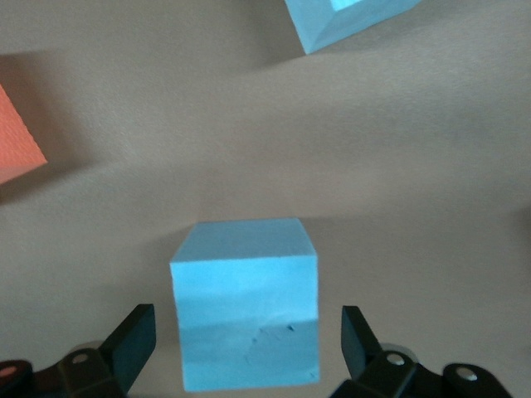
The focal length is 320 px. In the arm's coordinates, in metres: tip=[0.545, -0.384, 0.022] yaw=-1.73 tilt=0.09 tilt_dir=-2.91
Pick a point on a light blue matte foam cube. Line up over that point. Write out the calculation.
Light blue matte foam cube: pixel (244, 275)
Where the gripper would land: (247, 324)
Offset right in the picture: about 0.000 m
Offset up in the picture: about 0.037 m
Picture right, in the arm's axes = (cos(yaw), sin(yaw)) = (cos(-1.73), sin(-1.73)) = (-0.159, -0.987)
Picture up, in the arm's axes = (-sin(yaw), cos(yaw)) = (0.987, -0.159)
Move = offset right * picture right + offset up * picture up = 0.000 * (-0.159, -0.987) + 0.037 * (0.987, -0.159) = (0.037, -0.006) m
New position = tip + move = (0.545, -0.384) + (0.037, -0.006) = (0.582, -0.390) m
Length of the move = sqrt(0.037^2 + (-0.006)^2) = 0.037 m
Lined up already (within 0.02 m)? 0.037 >= 0.02, so no
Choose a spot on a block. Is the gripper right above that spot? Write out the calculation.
Block: pixel (323, 22)
Where the gripper would land: (247, 324)
Offset right in the picture: about 0.034 m
Offset up in the picture: about 0.135 m
Picture right, in the arm's axes = (cos(yaw), sin(yaw)) = (cos(-1.73), sin(-1.73)) = (-0.159, -0.987)
Picture up, in the arm's axes = (-sin(yaw), cos(yaw)) = (0.987, -0.159)
Move = offset right * picture right + offset up * picture up = 0.034 * (-0.159, -0.987) + 0.135 * (0.987, -0.159) = (0.128, -0.055) m
New position = tip + move = (0.545, -0.384) + (0.128, -0.055) = (0.673, -0.439) m
Length of the move = sqrt(0.128^2 + (-0.055)^2) = 0.139 m
Lined up (within 0.02 m)? 0.139 >= 0.02, so no
